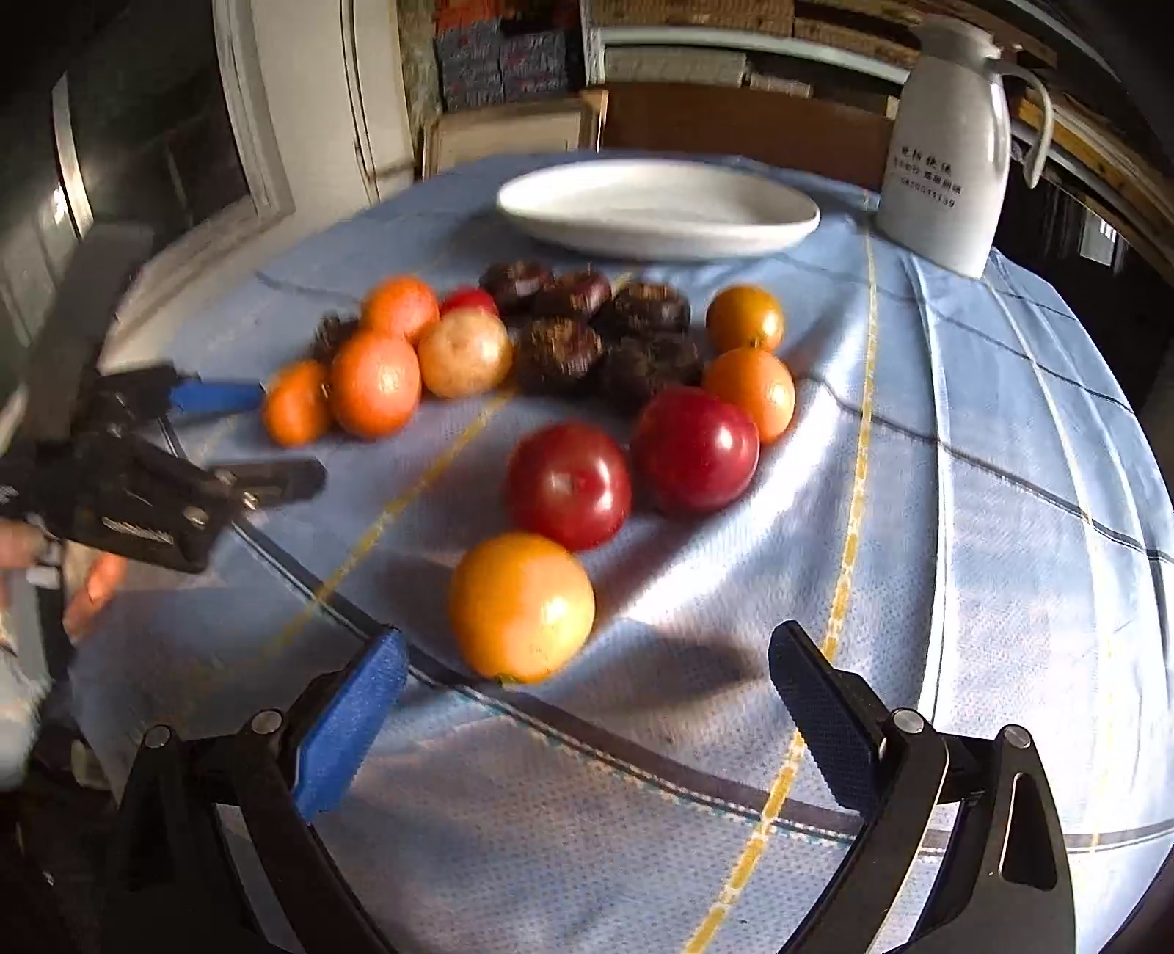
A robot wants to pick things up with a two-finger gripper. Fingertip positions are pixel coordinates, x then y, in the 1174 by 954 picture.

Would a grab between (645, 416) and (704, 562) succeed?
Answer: Yes

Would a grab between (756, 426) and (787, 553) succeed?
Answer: No

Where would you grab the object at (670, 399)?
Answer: [[607, 495], [770, 468]]

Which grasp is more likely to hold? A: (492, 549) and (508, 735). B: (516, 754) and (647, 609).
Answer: A

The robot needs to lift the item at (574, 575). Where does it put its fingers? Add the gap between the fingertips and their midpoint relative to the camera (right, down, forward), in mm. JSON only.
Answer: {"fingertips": [[430, 669], [625, 581]], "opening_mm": 59, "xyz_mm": [-17, 34, 117]}

